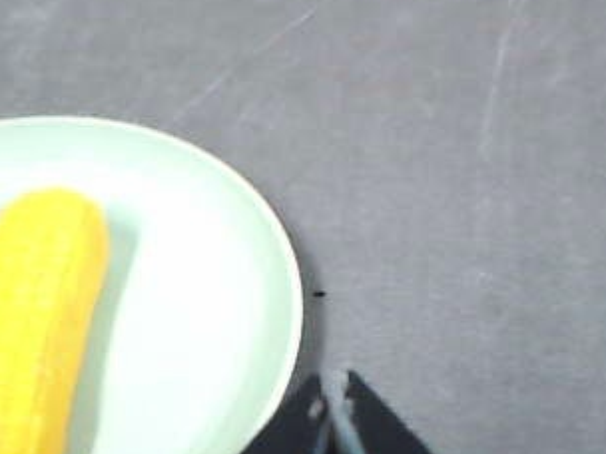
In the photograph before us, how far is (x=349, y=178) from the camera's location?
40.1 cm

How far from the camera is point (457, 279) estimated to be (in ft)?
1.194

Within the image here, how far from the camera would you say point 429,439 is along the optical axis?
316 millimetres

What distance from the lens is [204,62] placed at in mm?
451

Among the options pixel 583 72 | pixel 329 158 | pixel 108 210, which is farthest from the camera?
pixel 583 72

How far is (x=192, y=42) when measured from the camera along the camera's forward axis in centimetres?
46.1

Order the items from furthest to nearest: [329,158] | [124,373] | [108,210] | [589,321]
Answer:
[329,158], [108,210], [589,321], [124,373]

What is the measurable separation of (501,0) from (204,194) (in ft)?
0.742

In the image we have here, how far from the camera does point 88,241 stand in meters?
0.329

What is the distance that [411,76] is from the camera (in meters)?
0.448

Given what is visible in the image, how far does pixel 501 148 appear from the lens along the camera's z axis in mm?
416

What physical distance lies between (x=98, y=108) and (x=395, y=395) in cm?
20.2

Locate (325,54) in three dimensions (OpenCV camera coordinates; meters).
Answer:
(0.012, -0.088, 0.458)

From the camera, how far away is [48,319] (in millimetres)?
299

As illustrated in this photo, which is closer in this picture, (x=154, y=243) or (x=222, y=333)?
(x=222, y=333)

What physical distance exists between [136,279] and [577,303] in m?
0.175

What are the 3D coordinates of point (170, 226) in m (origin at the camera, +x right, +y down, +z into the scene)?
(-0.054, 0.000, 0.369)

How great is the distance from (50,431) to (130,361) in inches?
2.01

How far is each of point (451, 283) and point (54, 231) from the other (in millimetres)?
155

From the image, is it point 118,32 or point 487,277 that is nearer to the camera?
point 487,277

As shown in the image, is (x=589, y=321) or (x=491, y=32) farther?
(x=491, y=32)

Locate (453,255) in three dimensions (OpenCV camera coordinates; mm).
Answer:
(63, 12, 372)

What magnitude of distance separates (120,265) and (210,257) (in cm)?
3.6
